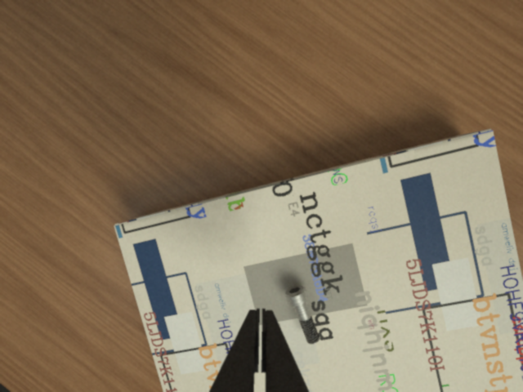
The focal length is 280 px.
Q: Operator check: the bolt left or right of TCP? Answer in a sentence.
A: Relative to the gripper, the bolt is on the right.
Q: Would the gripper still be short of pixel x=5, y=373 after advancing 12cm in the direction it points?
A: no
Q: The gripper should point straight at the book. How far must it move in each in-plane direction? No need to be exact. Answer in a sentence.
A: Aiming the tool tip at the book without moving forward requires 6cm to the right and 1cm up.
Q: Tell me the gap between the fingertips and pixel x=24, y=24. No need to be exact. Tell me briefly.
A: Distance from the fingertips to pixel x=24, y=24: 25cm.
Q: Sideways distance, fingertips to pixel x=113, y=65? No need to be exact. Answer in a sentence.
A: Seen from the wrist camera, pixel x=113, y=65 is offset from the fingertips by 10cm to the left.
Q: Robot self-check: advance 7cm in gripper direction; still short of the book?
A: no
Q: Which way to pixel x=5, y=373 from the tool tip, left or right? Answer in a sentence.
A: Relative to the end effector, pixel x=5, y=373 falls on the left.
